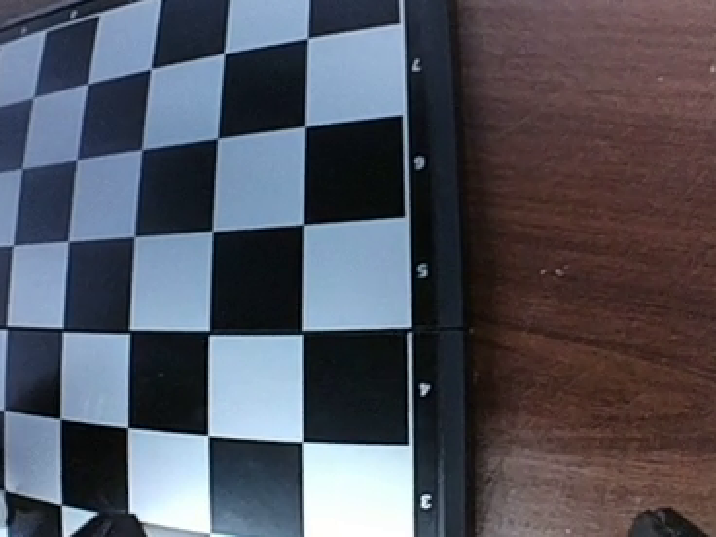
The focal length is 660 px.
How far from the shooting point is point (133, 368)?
210mm

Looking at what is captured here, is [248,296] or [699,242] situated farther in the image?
[248,296]

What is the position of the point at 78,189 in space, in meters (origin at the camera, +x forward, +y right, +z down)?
(0.230, -0.104, -0.028)

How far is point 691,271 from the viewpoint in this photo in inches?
6.90

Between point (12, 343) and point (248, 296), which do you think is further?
point (12, 343)

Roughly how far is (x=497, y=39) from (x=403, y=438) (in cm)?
12.9

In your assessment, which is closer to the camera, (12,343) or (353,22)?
(353,22)

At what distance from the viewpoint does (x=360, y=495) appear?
0.18 meters

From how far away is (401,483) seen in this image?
178mm

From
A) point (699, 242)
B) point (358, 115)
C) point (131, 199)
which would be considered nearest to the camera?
point (699, 242)

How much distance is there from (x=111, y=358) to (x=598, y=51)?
190 mm

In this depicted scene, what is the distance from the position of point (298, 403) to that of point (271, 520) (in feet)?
0.12

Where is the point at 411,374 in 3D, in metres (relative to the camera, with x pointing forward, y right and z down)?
(0.182, 0.015, 0.029)

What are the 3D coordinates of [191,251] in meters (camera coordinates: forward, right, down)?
(0.210, -0.054, -0.005)

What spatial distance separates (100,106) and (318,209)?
4.04 inches

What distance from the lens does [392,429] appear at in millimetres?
181

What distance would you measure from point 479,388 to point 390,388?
0.03 m

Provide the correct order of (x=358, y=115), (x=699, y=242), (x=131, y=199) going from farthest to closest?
(x=131, y=199)
(x=358, y=115)
(x=699, y=242)

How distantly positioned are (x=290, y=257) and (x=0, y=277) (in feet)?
0.42

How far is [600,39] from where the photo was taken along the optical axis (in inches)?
7.61

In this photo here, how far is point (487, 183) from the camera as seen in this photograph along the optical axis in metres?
0.20

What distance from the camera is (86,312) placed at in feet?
0.72

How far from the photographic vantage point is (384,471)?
18.0 centimetres
